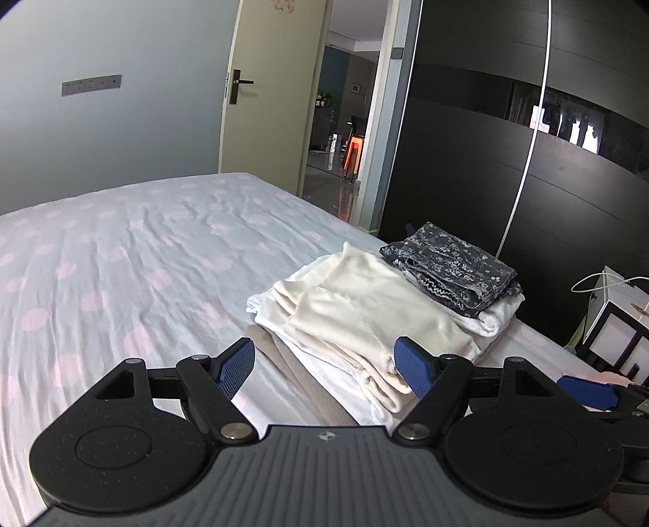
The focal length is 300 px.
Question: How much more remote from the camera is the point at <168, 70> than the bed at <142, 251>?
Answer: 0.80m

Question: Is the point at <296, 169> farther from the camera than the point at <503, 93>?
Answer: yes

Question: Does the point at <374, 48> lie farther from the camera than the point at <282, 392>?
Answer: yes

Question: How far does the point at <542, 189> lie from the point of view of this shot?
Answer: 1.16m

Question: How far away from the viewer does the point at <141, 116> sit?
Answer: 1.49m

